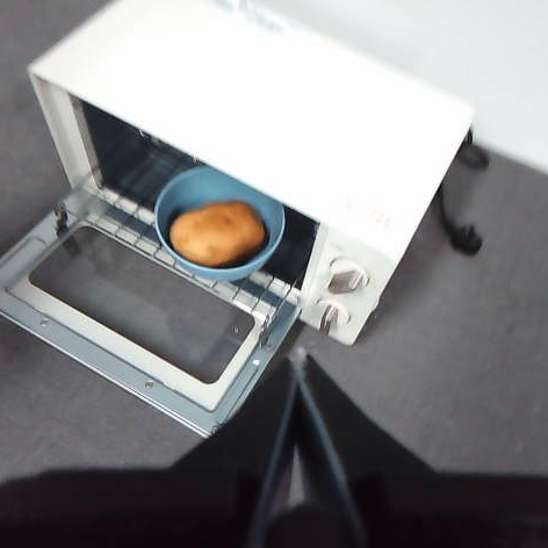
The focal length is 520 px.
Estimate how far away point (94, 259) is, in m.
0.597
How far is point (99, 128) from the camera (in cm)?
49.3
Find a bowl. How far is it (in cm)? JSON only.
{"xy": [172, 213], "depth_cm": 50.5}
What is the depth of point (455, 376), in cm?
58.5
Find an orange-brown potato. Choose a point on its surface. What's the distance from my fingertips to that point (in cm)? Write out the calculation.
Where the fingertips would meet: at (301, 368), depth ≈ 13.4 cm
Orange-brown potato: at (216, 232), depth ≈ 47.0 cm
Forward = object depth - fingertip depth = 47.0 - 13.4 = 33.6 cm
Right of the fingertips ≈ -7.7 cm
Down from the fingertips ≈ -5.7 cm
Straight-line distance = sqrt(forward^2 + right^2 + down^2) = sqrt(33.6^2 + (-7.7)^2 + (-5.7)^2) = 34.9 cm
